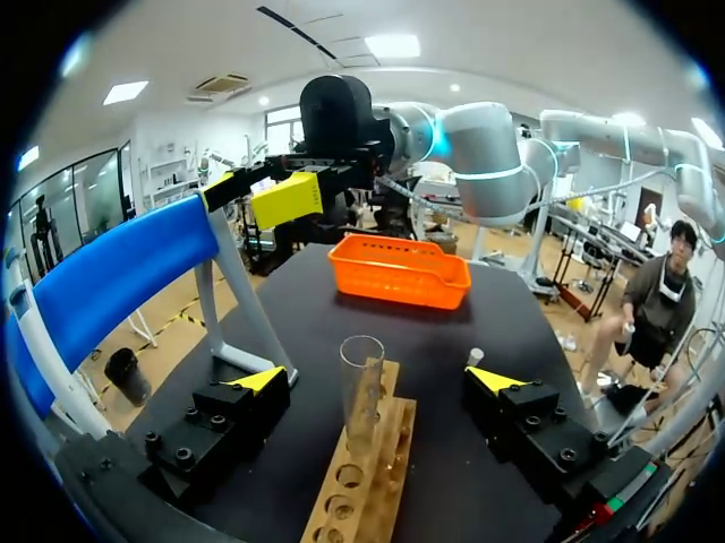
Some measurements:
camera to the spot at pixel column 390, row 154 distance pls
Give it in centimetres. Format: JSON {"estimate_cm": 24.0}
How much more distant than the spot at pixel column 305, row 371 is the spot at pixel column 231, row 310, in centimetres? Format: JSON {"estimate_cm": 11.3}
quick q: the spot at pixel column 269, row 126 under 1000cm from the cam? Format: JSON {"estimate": true}
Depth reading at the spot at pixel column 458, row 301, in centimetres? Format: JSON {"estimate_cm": 47.1}
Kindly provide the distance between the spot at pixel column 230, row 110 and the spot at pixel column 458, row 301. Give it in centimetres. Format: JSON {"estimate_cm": 606.6}
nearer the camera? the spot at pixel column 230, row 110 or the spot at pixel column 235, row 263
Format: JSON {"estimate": "spot at pixel column 235, row 263"}
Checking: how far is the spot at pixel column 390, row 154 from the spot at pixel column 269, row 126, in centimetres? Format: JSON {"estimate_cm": 676.4}
